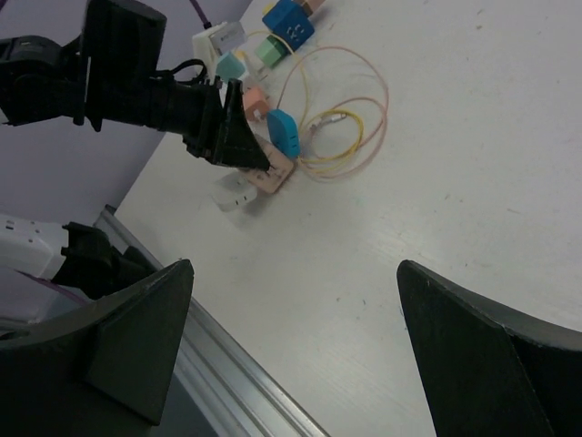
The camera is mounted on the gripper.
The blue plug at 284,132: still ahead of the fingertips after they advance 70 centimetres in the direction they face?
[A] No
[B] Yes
A
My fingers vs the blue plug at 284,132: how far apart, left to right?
1.7 centimetres left
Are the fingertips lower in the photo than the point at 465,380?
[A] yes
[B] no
B
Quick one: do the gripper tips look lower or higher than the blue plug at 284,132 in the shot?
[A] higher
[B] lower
B
